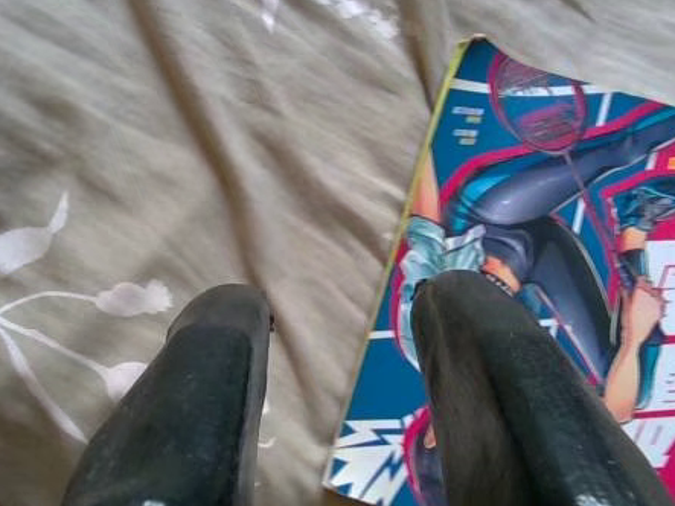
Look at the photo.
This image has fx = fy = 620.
Camera distance of the comic book at (576, 290), in millimetres? No need to be exact. Tell me briefly.
=> 273 millimeters, roughly.
Say the depth of the point at (512, 357). (in millimetres) No need to be exact. Answer in a sentence.
=> That's 70 millimeters.
Relative to the point at (334, 468), how far back does the point at (281, 201) sit, in millimetres? No need to be exact. Answer in a sentence.
=> Depth difference is 37 millimeters.
how far between the point at (537, 130) and the point at (601, 86)
(in millimetres) No need to be exact. Answer in a sentence.
=> I'd say 40 millimeters.
